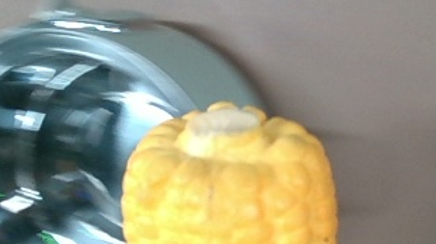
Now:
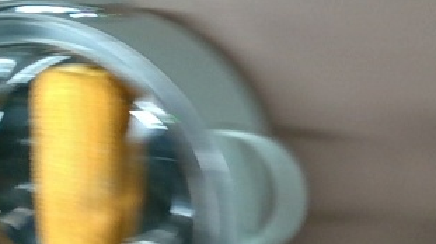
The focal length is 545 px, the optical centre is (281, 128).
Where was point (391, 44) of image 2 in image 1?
[384, 52]
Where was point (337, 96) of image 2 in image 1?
[334, 99]
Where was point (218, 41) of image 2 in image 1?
[227, 50]
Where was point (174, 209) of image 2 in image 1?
hidden
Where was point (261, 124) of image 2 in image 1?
hidden
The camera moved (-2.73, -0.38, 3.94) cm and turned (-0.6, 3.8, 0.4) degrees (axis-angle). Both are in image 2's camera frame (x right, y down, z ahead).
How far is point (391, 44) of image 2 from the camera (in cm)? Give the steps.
In image 1: (384, 52)
Lens distortion: small
With the camera's turn undone = (384, 52) rotated by (0.6, -3.8, -0.4) degrees = (347, 46)
Shift in x = 347 - 391 = -44 px
Pixels from centre = 347 - 281 = 66 px
Depth = (focal length * move right - pixels from centre * move ahead) / shift = (545 * (-2.73) - 66 * 3.94) / (-44) = (-1487.85 - 260.04) / (-44) = -1747.89 / (-44) = 39.7 cm
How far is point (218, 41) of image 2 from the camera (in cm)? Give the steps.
In image 1: (227, 50)
Lens distortion: small
With the camera's turn undone = (227, 50) rotated by (0.6, -3.8, -0.4) degrees = (190, 44)
Shift in x = 190 - 218 = -28 px
Pixels from centre = 190 - 281 = -91 px
Depth = (focal length * move right - pixels from centre * move ahead) / shift = (545 * (-2.73) - (-91) * 3.94) / (-28) = (-1487.85 - (-358.54)) / (-28) = -1129.31 / (-28) = 40.3 cm
